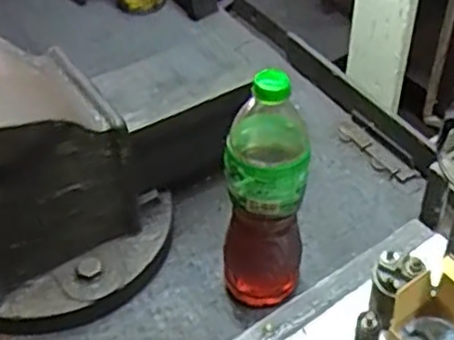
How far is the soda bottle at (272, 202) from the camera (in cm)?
66.4
